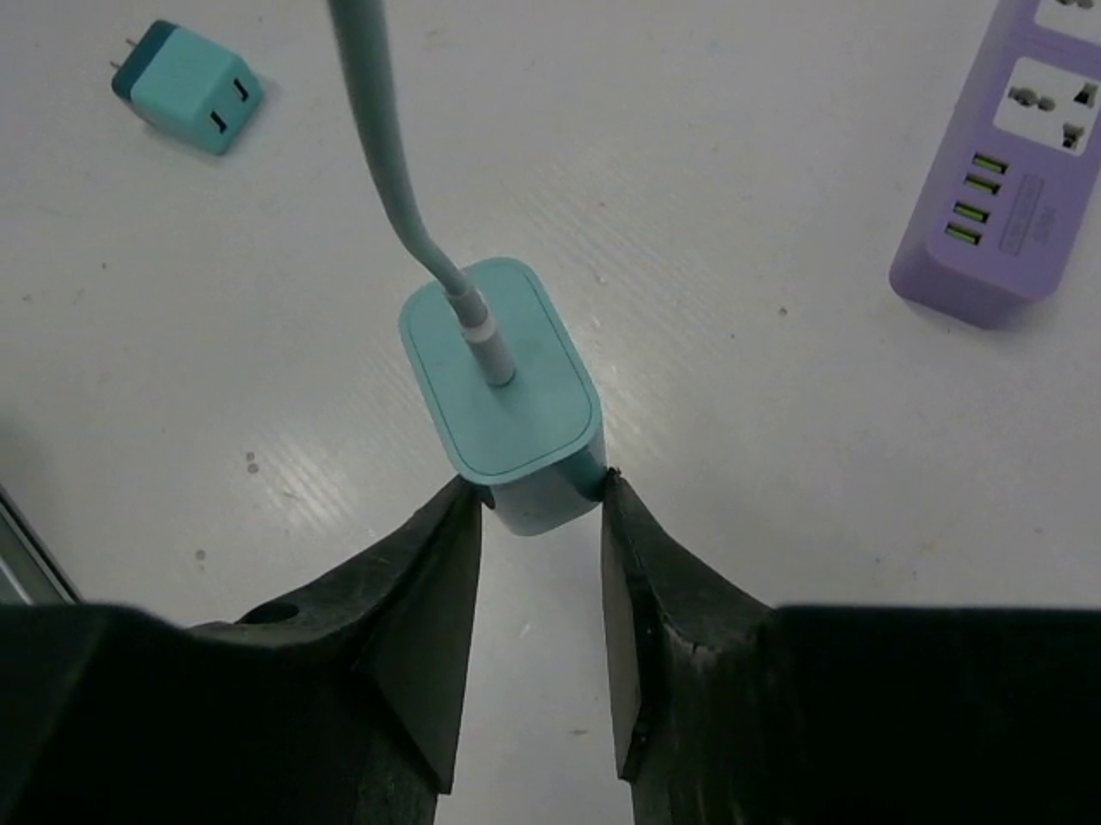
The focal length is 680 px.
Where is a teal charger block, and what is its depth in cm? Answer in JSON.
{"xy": [522, 439], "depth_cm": 12.3}
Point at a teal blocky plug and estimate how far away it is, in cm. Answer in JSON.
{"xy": [181, 81], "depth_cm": 28.7}
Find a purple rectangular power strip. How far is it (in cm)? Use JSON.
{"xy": [984, 253], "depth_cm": 24.2}
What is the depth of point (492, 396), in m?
0.125
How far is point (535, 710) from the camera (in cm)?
24.6
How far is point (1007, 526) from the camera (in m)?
0.249
